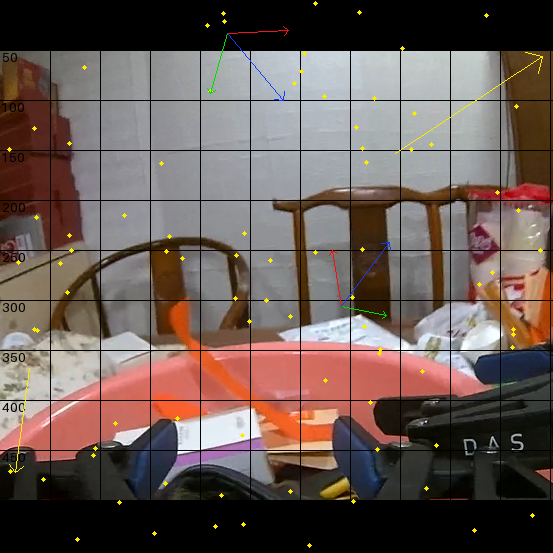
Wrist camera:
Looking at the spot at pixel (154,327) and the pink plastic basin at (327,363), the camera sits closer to the pink plastic basin at (327,363).
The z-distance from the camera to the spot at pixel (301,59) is 1.30 m.
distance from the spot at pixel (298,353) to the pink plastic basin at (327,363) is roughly 0.03 m
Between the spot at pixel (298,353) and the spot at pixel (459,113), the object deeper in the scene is the spot at pixel (459,113).
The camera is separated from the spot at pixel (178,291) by 1.42 m.
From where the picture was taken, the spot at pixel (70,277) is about 1.30 m away.
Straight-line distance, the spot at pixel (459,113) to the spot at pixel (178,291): 1.27 m.
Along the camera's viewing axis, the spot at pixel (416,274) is 1.47 m out.
